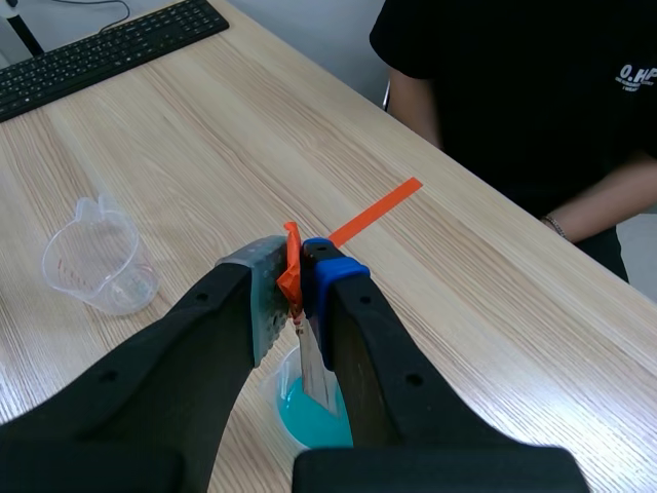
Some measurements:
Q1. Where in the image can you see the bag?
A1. not found

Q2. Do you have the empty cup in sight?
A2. yes

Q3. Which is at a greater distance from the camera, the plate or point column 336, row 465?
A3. not found

